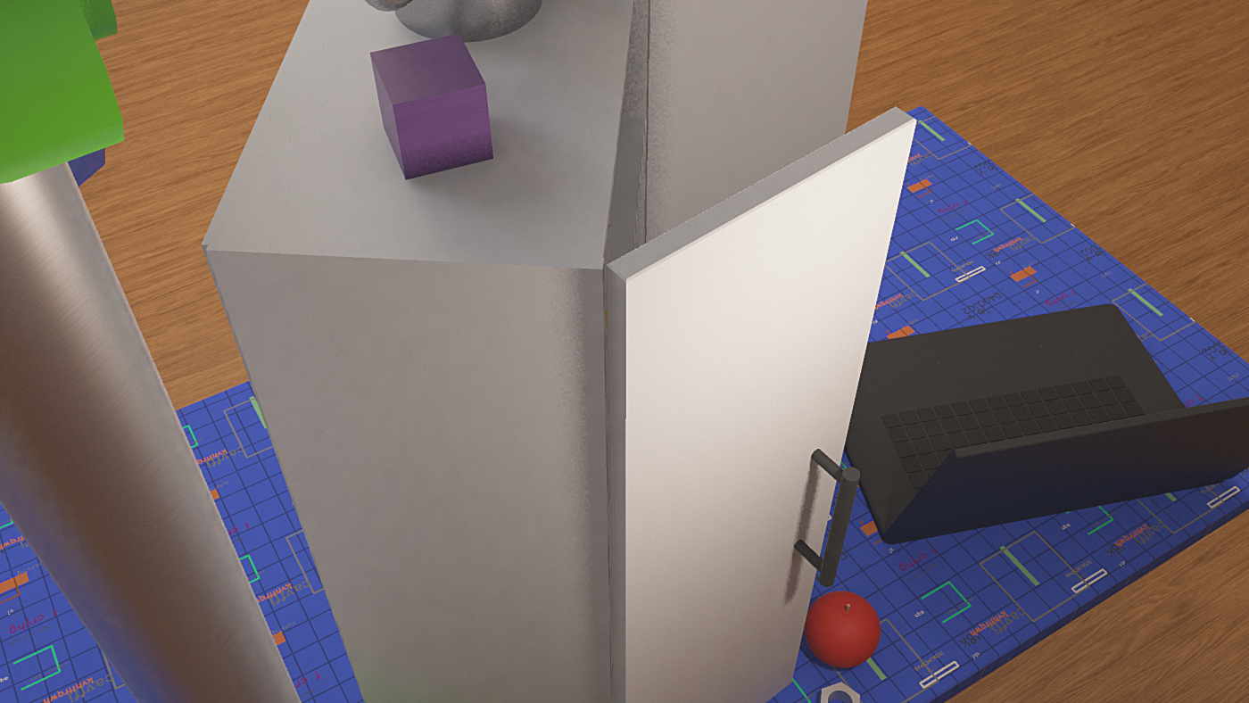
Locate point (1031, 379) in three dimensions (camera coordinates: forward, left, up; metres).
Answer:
(1.258, -0.425, -0.029)

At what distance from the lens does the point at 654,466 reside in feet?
2.091

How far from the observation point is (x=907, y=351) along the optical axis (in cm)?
128.5

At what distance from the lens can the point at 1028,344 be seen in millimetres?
1291

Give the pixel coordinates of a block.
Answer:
(433, 105)

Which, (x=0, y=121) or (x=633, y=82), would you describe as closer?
(x=0, y=121)

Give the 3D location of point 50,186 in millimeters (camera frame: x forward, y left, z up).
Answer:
(348, 166, 48)

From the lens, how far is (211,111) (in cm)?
279.1

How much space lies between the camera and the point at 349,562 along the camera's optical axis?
719mm

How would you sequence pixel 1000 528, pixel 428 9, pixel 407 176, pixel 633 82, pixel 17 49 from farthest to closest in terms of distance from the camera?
pixel 1000 528 → pixel 633 82 → pixel 428 9 → pixel 407 176 → pixel 17 49

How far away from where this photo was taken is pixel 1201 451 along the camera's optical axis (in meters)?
1.064

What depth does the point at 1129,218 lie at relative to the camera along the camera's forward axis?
2.543 metres

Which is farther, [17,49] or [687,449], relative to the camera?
[687,449]

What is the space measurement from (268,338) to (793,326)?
0.269m

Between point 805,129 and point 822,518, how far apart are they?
13.29 inches

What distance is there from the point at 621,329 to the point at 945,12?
109.47 inches

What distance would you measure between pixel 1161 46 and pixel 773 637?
2.549 meters

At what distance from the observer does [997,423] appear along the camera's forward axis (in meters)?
1.219
